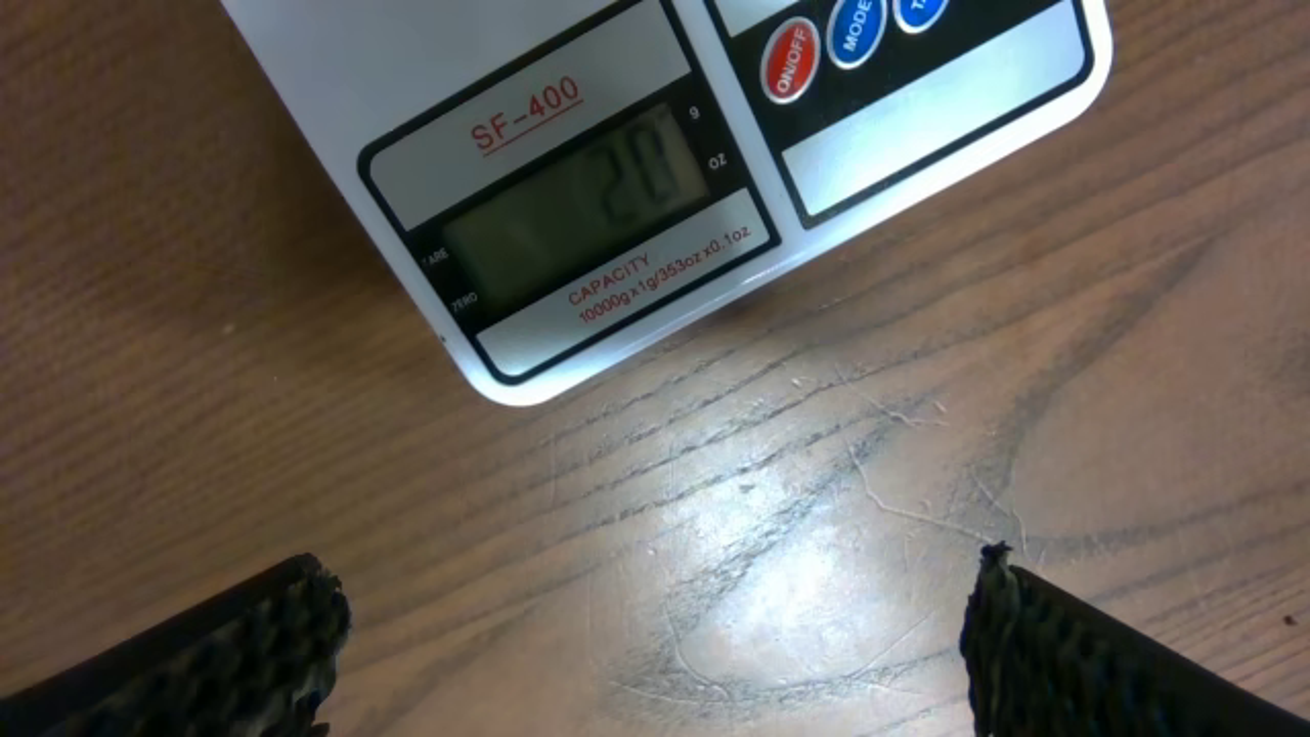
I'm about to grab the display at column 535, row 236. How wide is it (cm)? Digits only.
2.1
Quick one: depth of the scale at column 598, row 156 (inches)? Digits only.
5.2
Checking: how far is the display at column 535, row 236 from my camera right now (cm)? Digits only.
13.6
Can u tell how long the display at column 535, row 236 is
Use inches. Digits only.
2.0
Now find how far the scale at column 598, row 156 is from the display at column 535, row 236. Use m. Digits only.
0.021
